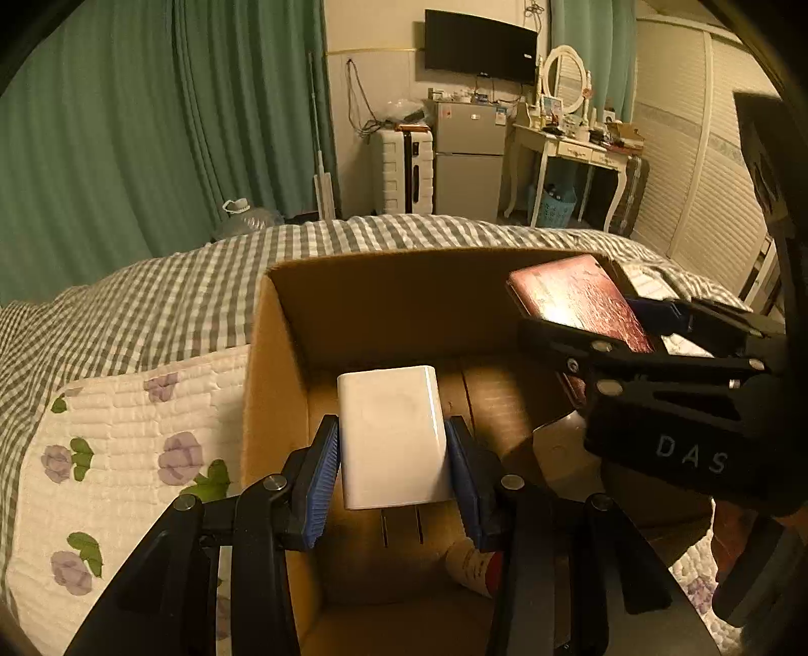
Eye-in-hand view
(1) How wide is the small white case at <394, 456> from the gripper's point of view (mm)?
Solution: 37 millimeters
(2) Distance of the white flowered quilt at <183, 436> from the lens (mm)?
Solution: 201 millimeters
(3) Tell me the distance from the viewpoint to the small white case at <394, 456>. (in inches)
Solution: 4.0 inches
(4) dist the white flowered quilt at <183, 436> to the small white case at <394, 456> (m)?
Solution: 0.197 meters
